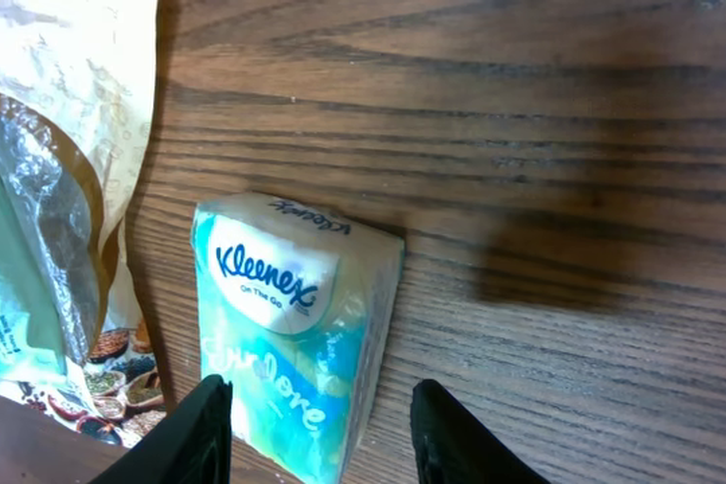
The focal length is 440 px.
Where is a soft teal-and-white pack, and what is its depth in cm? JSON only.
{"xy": [297, 268], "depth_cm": 9.8}
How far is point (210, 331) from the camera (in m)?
0.122
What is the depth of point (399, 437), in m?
0.139
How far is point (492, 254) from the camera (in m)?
0.105
